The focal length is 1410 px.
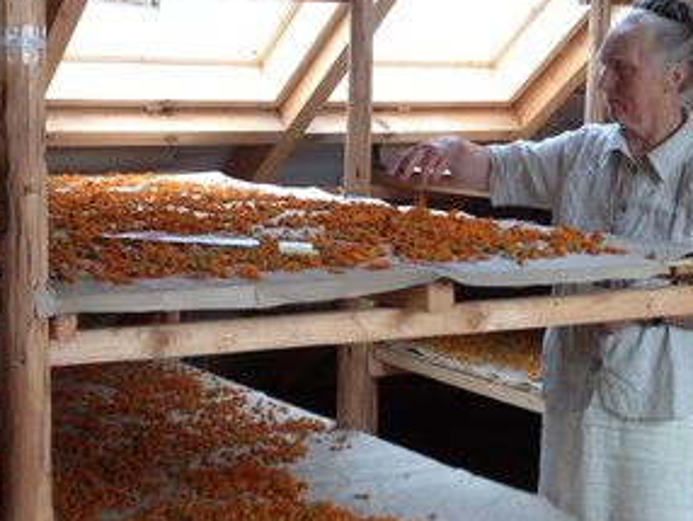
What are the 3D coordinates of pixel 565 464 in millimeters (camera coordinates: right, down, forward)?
(516, 483, 3392)

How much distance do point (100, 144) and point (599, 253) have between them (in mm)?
2892

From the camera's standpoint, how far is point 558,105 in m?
6.01

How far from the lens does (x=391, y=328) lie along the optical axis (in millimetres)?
2316

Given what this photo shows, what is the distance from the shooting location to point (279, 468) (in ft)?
11.0

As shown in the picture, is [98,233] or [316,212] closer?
[98,233]

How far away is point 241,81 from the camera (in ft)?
18.2

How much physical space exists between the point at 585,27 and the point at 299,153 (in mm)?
1271

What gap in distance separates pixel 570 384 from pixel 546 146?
0.59m

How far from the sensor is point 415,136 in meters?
5.85

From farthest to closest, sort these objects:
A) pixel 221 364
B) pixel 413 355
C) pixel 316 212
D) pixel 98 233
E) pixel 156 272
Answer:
pixel 221 364 > pixel 413 355 > pixel 316 212 > pixel 98 233 > pixel 156 272

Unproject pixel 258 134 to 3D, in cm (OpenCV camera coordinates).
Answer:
(-35, -49, 550)

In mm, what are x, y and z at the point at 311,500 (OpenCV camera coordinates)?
(-79, 533, 3126)

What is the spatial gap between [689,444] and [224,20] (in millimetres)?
2843

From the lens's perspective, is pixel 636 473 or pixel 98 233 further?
pixel 636 473

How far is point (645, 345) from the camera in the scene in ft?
10.5

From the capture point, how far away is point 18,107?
1.88 metres

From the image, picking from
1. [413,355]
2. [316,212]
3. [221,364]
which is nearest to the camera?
[316,212]

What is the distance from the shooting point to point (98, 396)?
4047mm

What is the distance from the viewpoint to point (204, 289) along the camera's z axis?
2032 millimetres

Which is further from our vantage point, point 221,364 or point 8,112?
point 221,364

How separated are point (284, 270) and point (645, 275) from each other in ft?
2.17

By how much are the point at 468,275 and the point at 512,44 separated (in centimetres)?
382
